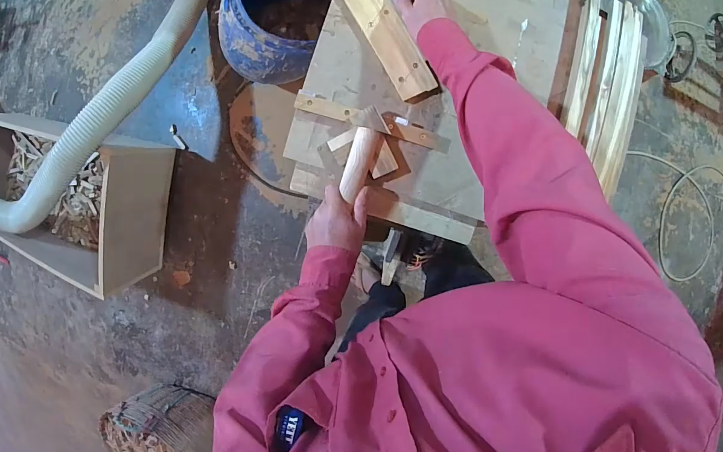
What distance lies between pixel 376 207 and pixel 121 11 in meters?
1.814

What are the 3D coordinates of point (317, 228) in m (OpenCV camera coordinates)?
(-0.069, 0.004, 0.586)

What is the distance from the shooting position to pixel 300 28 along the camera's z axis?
1.143 meters

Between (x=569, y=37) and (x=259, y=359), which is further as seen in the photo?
(x=569, y=37)

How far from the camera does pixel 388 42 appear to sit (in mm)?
563

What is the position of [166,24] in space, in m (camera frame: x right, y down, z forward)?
(-0.738, -0.754, 1.117)

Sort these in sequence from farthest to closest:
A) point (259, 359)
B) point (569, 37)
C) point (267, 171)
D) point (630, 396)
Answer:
1. point (267, 171)
2. point (569, 37)
3. point (259, 359)
4. point (630, 396)

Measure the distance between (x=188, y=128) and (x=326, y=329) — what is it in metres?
1.345

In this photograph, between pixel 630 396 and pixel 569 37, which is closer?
pixel 630 396

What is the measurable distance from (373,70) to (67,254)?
155.3 cm

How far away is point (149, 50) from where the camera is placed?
106.9 centimetres

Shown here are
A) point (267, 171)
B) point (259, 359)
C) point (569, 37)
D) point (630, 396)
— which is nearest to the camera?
point (630, 396)

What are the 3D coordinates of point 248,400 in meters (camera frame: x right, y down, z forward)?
(-0.120, 0.189, 0.356)

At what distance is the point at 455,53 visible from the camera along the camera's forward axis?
45.3cm

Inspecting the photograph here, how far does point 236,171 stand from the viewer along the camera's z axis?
1.478 m

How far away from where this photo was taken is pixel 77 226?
134.4 cm

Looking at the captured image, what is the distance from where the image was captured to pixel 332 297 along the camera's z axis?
53.1cm

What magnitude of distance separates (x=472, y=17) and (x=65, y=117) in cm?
202.7

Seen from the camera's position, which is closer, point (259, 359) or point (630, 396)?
point (630, 396)

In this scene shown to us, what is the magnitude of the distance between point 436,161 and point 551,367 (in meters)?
0.447

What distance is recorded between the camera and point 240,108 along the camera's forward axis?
1429mm

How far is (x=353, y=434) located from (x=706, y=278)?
7.376 ft

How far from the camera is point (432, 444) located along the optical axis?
22.6 centimetres
